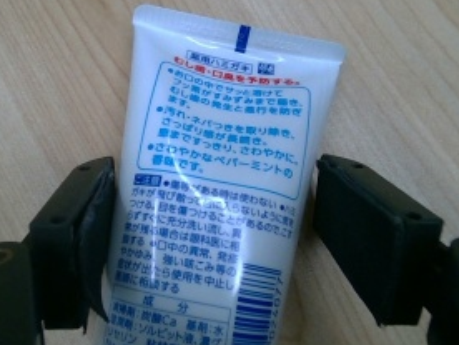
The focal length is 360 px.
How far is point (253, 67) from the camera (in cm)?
8.7
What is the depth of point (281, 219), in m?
0.087
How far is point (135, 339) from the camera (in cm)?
8.1
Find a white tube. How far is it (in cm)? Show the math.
Position in the image: (215, 197)
Edge pixels: (119, 179), (304, 202)
Apparent size = √((304 - 119)² + (202 - 179)²) = 186 px
True size ≈ 4.2 cm
Depth = focal length · true size / apparent size = 360 · 4.2 / 186 = 8.1 cm
